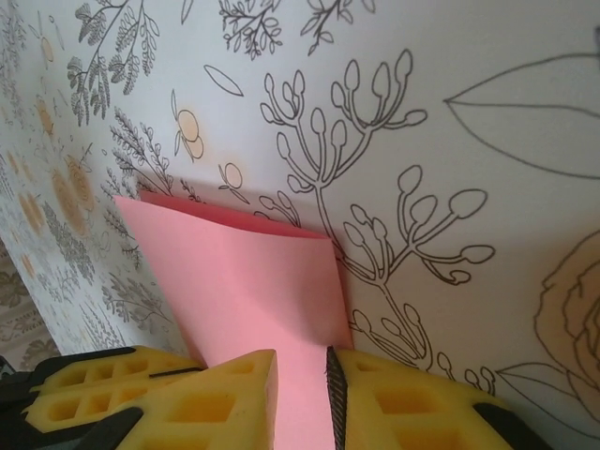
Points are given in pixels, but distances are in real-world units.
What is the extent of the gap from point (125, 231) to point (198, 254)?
6.4cm

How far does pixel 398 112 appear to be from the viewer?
0.189ft

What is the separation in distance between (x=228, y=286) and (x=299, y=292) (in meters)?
0.033

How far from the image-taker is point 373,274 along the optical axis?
7.4cm

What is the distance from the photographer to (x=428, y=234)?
0.062 metres

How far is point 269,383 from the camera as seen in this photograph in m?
0.075

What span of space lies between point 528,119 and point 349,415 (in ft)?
0.189

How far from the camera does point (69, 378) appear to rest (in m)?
0.152

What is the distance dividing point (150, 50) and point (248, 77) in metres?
0.040

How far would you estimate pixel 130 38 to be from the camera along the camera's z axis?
0.338 feet

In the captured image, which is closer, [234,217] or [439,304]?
[439,304]

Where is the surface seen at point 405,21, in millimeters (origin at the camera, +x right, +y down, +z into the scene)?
(15, -29, 52)

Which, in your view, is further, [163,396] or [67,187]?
[67,187]

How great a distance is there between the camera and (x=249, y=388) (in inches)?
2.71

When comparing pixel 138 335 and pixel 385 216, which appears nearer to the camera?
pixel 385 216

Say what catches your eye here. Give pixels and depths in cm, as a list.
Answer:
- sheet (245, 292): 10.9 cm

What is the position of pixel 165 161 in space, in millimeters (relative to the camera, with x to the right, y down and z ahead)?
(-44, -20, 116)

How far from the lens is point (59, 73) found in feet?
0.491
